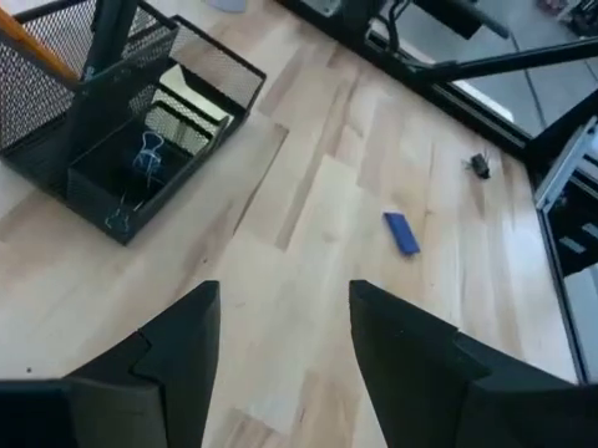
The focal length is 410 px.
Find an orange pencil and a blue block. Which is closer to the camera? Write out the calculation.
Orange pencil: at (5, 24), depth ≈ 19.4 cm
Blue block: at (396, 219), depth ≈ 41.2 cm
Comparison: 19.4 < 41.2
Answer: orange pencil
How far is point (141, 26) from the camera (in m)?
0.265
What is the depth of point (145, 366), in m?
0.062
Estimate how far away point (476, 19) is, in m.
0.929
